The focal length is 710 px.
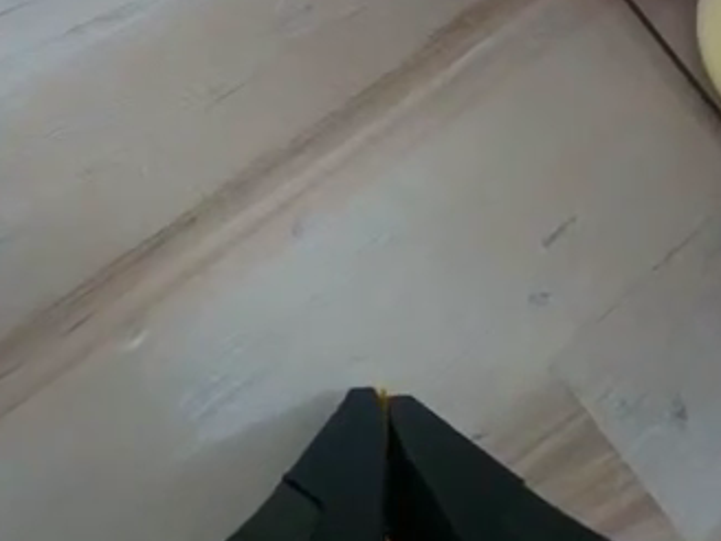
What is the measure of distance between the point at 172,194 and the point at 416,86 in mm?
49

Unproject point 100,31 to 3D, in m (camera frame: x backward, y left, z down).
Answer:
(-0.111, 0.041, -0.037)

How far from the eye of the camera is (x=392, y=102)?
127 millimetres

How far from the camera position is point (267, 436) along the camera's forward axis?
0.105 meters

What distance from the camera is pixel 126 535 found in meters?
0.095

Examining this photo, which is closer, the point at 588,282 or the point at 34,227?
the point at 34,227

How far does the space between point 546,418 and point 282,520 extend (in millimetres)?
71

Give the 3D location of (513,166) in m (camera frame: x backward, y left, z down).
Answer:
(-0.133, -0.028, -0.019)

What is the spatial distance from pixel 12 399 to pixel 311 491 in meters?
0.048

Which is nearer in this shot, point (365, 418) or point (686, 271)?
point (365, 418)

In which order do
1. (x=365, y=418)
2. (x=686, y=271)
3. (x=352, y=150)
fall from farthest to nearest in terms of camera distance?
(x=686, y=271), (x=352, y=150), (x=365, y=418)

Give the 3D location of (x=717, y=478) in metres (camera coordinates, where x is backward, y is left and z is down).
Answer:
(-0.137, -0.067, 0.039)

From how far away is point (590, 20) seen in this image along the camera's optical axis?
14.8 cm

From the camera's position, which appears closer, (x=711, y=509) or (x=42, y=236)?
(x=42, y=236)

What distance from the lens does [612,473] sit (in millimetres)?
129

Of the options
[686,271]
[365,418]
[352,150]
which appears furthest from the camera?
[686,271]

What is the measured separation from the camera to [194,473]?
0.101 metres

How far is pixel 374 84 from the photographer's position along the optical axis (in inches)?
4.97

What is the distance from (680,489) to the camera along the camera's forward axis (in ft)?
0.438

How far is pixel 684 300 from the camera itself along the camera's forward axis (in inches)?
5.56

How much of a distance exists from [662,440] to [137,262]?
0.100 meters

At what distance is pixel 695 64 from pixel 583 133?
3.1cm
